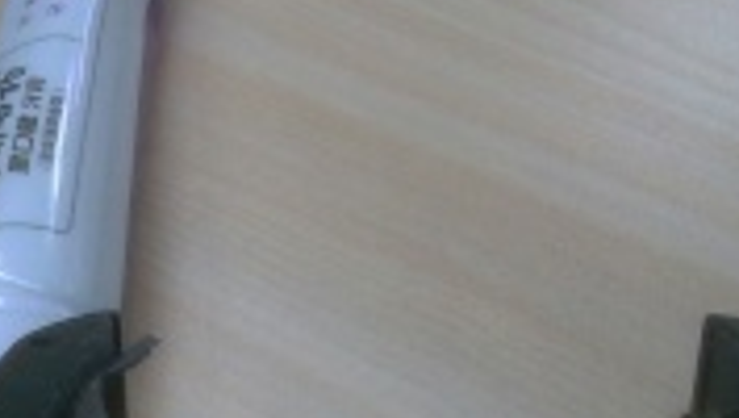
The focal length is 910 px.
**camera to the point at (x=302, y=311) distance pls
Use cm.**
16.4 cm

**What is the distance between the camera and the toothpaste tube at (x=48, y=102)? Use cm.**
15.5 cm

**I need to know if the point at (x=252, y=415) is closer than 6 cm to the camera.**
no

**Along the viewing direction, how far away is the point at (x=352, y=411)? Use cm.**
15.1 cm

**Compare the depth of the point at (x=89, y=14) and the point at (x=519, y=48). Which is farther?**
the point at (x=519, y=48)

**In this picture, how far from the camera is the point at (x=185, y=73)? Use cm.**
20.5 cm

